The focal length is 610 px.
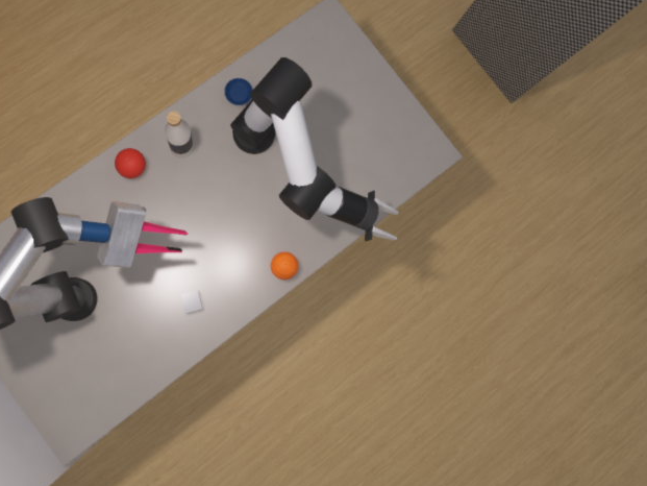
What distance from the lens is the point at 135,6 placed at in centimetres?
230.2

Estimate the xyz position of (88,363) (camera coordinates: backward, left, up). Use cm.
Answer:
(-146.4, 57.2, -29.2)

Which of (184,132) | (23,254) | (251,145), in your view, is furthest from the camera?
(251,145)

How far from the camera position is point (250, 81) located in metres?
1.614

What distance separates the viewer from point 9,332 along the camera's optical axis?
1446 mm

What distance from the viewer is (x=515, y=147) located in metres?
2.456

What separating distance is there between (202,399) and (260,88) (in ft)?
4.402

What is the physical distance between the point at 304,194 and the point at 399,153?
1.550 feet

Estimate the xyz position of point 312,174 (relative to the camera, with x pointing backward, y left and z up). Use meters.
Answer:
(-1.268, 0.024, 0.141)

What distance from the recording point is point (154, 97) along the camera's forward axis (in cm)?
226.9

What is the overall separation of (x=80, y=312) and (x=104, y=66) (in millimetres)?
1186

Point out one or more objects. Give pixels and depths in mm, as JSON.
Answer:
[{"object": "bottle", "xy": [178, 136], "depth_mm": 1404}, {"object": "bowl", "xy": [238, 91], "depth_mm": 1601}, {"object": "block", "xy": [192, 301], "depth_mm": 1498}]

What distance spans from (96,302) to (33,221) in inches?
15.79

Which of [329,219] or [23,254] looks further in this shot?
[329,219]

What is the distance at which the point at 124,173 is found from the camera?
4.859ft

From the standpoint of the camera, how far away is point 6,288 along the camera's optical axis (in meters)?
1.079

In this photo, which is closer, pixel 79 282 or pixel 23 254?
pixel 23 254

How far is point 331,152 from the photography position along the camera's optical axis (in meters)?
1.622
